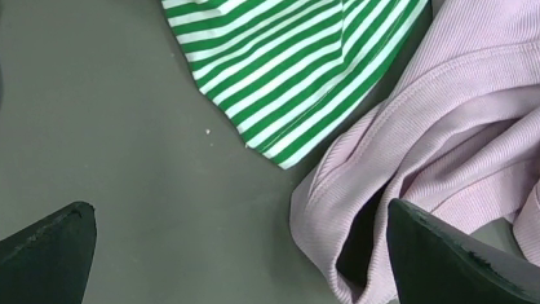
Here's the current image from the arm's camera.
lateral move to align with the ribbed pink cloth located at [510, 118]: right by 14.9 centimetres
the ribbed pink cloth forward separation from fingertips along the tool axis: 10.9 centimetres
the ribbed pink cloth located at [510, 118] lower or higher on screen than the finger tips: higher
